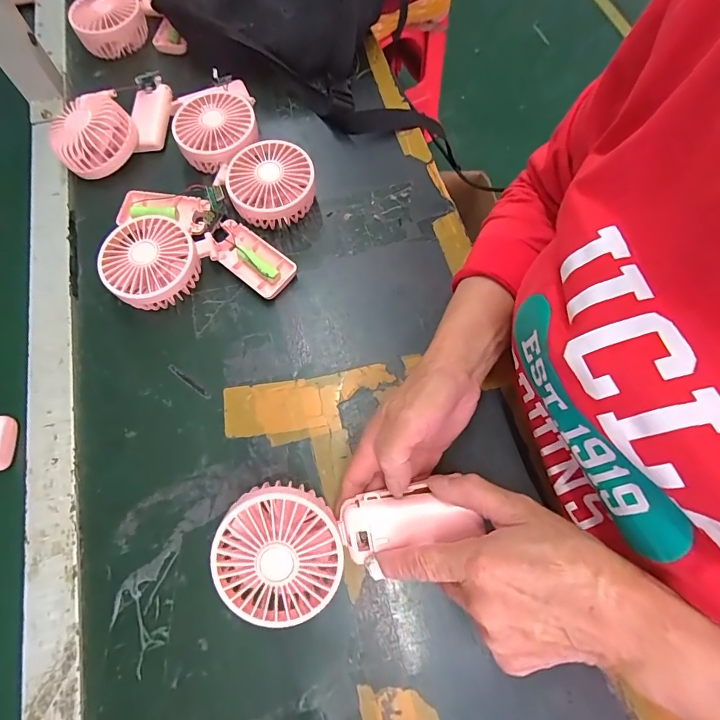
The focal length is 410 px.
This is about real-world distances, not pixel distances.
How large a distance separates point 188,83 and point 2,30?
0.596ft

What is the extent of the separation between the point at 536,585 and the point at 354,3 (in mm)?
561

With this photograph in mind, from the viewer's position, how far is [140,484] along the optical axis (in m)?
0.339

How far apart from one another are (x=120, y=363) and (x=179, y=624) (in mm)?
219

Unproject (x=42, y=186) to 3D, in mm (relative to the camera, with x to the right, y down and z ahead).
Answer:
(-339, -186, 393)

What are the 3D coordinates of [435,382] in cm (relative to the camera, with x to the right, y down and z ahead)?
(4.8, 1.3, 28.3)

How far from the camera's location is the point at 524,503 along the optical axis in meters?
0.269

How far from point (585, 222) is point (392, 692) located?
1.097 ft

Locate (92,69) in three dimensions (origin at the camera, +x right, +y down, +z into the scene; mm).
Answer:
(-344, -373, 466)

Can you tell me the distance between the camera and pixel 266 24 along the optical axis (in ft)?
1.402

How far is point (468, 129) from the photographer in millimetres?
1373

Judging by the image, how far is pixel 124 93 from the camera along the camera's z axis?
41.5 cm

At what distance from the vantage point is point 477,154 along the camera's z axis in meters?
1.366

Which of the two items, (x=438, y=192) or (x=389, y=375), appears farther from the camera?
(x=438, y=192)

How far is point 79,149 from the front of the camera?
1.243 ft

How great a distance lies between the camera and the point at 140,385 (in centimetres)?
36.3

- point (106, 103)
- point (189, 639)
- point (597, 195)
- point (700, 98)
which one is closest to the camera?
point (700, 98)

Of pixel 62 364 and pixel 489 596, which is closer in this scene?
pixel 489 596

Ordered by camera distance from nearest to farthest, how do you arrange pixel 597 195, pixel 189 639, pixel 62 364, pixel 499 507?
1. pixel 597 195
2. pixel 499 507
3. pixel 189 639
4. pixel 62 364

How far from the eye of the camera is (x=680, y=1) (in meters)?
0.190

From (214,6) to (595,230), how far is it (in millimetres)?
470

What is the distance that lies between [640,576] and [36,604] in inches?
15.69

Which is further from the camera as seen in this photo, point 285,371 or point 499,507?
point 285,371
